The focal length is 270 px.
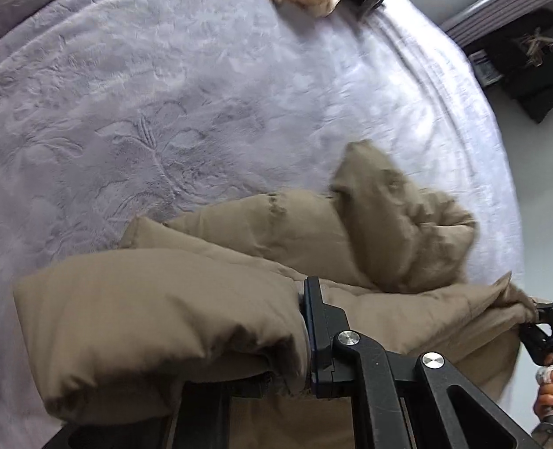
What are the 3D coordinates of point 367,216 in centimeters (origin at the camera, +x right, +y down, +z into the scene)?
(7.7, -0.7, 22.2)

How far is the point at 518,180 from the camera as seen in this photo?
3.718 feet

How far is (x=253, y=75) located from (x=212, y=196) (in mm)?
155

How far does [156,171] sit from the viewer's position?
0.676 feet

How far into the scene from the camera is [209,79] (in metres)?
0.249

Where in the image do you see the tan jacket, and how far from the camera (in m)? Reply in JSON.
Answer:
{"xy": [212, 310], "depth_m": 0.067}

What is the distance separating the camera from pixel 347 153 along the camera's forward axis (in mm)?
249

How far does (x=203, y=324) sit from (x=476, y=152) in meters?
0.774

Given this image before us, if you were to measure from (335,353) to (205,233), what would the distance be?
136mm

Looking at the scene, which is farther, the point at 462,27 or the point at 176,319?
the point at 462,27

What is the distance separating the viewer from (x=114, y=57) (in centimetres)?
20.8

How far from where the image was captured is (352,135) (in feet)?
1.047

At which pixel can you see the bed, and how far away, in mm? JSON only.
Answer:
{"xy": [158, 91], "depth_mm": 223}

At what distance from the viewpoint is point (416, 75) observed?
0.489 metres

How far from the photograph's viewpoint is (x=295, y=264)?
0.196 metres

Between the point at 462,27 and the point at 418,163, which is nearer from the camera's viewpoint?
the point at 418,163

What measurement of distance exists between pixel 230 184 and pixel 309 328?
171 millimetres

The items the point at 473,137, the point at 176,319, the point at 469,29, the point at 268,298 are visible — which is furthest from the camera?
the point at 469,29

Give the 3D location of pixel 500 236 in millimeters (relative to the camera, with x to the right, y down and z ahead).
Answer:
(560, 36, 522)
